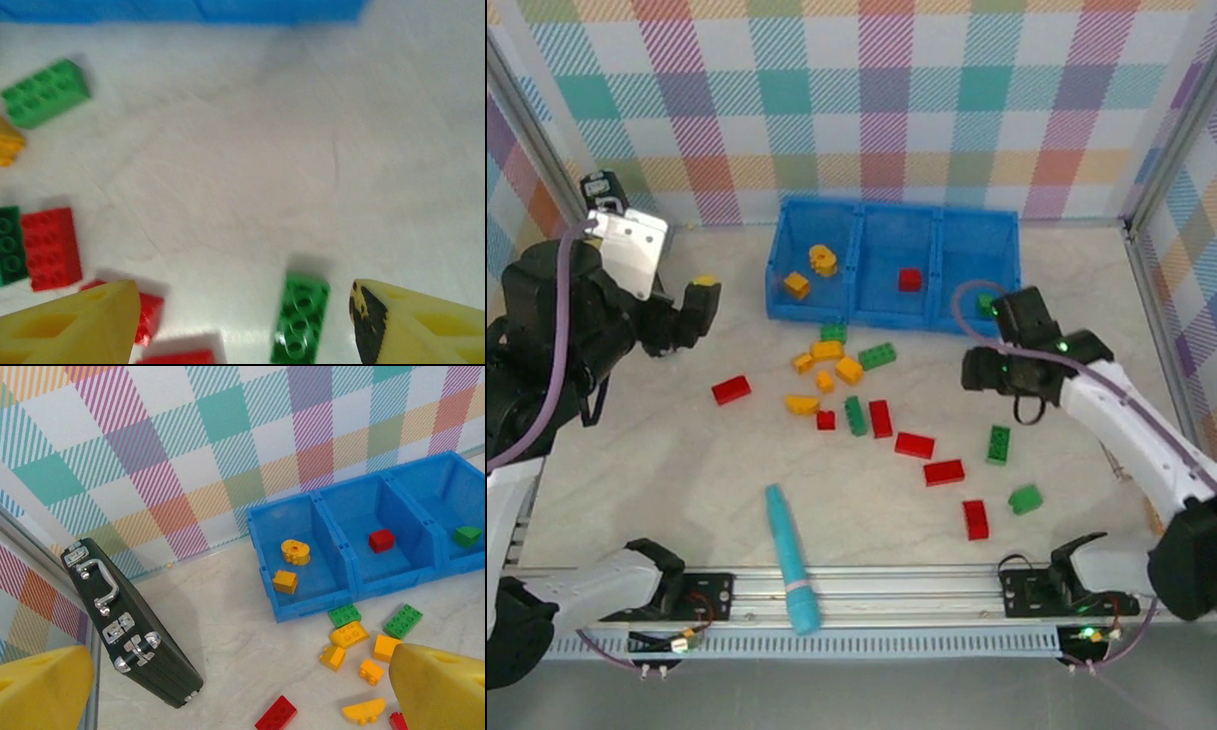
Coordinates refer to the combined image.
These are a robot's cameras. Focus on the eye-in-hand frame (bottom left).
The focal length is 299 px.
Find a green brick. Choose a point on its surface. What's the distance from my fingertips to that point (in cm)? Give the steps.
Where the fingertips would meet: pixel (241, 661), depth ≈ 9.3 cm
Green brick: pixel (467, 534), depth ≈ 57.2 cm
Ahead = object depth - fingertip depth = 57.2 - 9.3 = 47.9 cm
Right of the fingertips ≈ 44.6 cm
Down from the fingertips ≈ -6.3 cm
Distance = sqrt(ahead^2 + right^2 + down^2) = sqrt(47.9^2 + 44.6^2 + (-6.3)^2) = 65.8 cm
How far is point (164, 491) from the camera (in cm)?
63.7
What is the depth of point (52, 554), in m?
0.658
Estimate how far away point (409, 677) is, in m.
0.083
